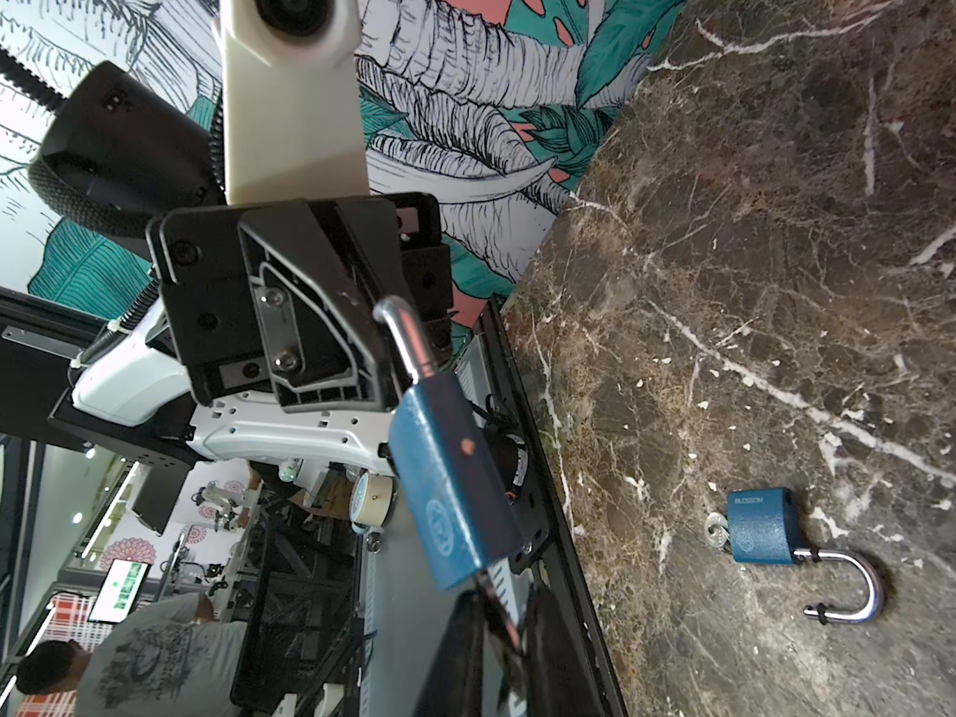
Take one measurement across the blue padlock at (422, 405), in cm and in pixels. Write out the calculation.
Actual size: about 5.6 cm
Edge pixels: (383, 298), (482, 569)
Size in the image = sqrt((482 - 383)^2 + (569 - 298)^2) = 289 px
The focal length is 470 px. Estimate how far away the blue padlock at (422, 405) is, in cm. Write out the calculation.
Depth = focal length * actual size / size in the image = 470 * 5.6 / 289 = 9.1 cm
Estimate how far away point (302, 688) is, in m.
0.90
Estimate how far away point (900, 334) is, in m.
0.25
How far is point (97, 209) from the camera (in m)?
0.20
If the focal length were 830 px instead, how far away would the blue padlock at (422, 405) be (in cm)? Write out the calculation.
Depth = focal length * actual size / size in the image = 830 * 5.6 / 289 = 16.1 cm
